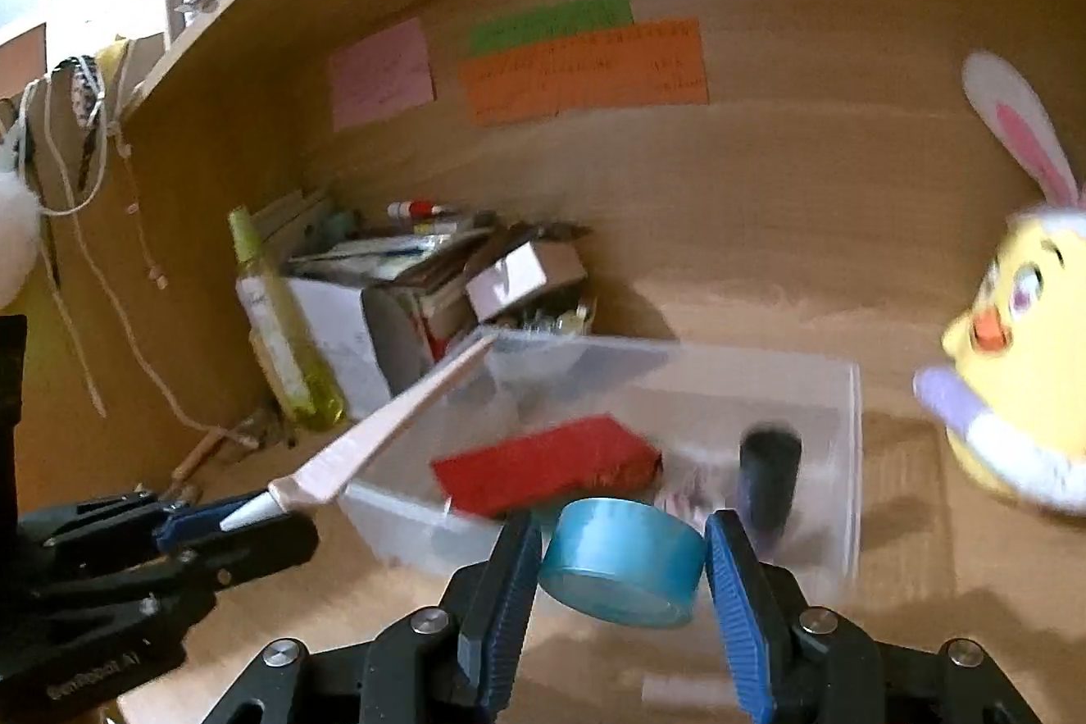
Question: Looking at this photo, which side of the dark bottle at x=768, y=472 holds the red flat pack at x=538, y=472, left or right?
Answer: left

Question: Looking through the back of a transparency of this image, is the red flat pack at x=538, y=472 on the right or left of the dark bottle at x=768, y=472?
Answer: right

